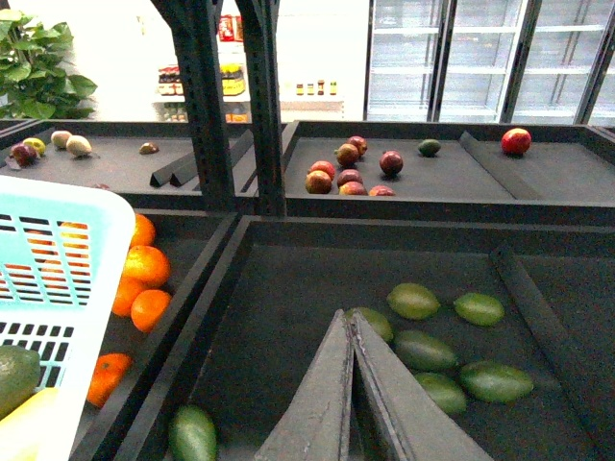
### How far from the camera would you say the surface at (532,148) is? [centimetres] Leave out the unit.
142.2

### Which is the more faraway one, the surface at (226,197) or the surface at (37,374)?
surface at (226,197)

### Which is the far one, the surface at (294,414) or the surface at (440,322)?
surface at (440,322)

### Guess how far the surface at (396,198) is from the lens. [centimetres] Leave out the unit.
92.6

